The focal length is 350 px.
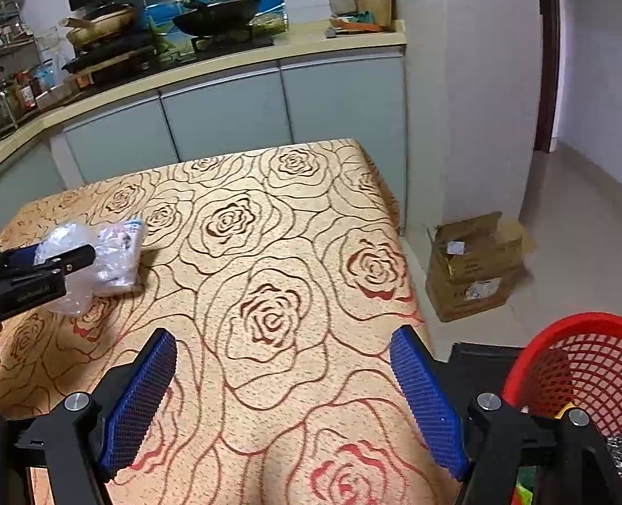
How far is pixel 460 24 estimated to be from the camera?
24.21 inches

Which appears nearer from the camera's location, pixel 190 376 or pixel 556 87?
pixel 190 376

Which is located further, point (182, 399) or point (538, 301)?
point (538, 301)

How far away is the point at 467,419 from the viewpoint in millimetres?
73

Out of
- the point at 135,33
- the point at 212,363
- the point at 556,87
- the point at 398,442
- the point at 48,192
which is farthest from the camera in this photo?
the point at 556,87

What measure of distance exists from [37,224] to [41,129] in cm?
64.5

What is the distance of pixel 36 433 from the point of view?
5.7 cm

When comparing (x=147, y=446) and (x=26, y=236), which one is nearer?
(x=147, y=446)

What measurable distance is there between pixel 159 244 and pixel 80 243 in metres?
0.11

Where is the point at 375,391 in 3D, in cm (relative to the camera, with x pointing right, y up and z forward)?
(4.0, -8.6, 19.8)

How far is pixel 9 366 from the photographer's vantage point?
223mm

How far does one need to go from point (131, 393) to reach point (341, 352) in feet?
0.54

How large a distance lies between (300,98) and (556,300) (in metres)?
1.10

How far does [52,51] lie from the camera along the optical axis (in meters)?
1.03

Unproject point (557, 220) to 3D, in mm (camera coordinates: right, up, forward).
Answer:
(1162, 142, 1305)

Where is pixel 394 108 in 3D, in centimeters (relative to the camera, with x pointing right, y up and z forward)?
(26.8, 45.2, 100.1)

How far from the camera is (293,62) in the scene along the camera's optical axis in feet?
2.87

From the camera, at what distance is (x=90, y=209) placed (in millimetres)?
440

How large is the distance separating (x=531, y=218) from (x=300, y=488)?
1581 mm

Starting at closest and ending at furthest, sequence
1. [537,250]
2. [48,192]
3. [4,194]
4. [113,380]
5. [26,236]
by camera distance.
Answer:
[113,380] < [26,236] < [4,194] < [48,192] < [537,250]

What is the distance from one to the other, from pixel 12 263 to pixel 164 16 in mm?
1391

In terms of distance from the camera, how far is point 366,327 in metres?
0.24

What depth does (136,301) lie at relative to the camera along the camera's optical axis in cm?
28.1
